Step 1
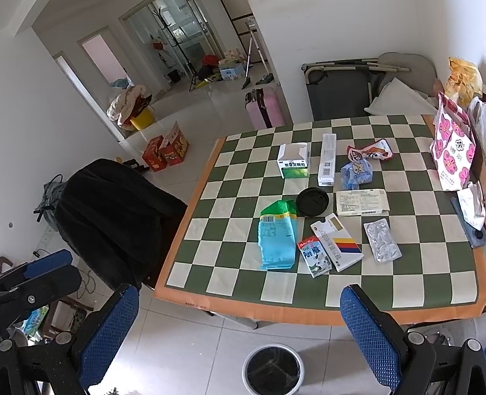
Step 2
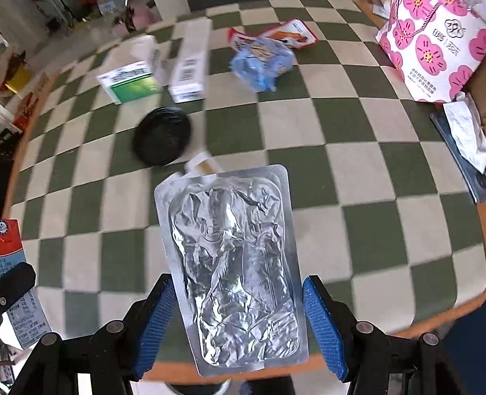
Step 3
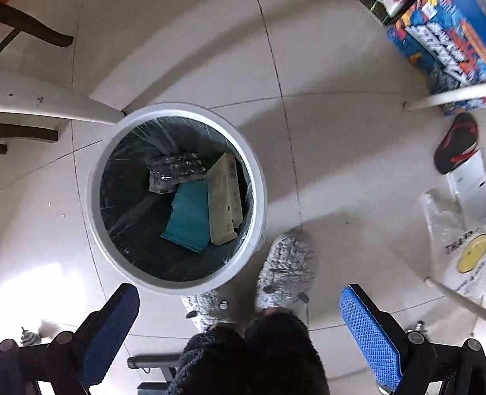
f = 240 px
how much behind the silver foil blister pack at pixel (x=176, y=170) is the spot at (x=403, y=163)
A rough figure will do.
It's 3 in farther away.
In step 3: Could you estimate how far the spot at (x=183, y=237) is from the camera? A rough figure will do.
Approximately 16 in.
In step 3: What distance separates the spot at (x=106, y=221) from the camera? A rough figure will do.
About 12 in.
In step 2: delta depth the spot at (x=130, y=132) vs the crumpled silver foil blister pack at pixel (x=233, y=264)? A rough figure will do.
10 in behind.
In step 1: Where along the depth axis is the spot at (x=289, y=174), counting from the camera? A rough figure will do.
The camera is 29 in from the spot at (x=289, y=174).
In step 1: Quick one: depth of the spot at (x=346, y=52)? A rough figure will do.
Around 46 in.
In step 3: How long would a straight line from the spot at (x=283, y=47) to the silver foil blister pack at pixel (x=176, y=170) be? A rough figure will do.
I get 15 in.
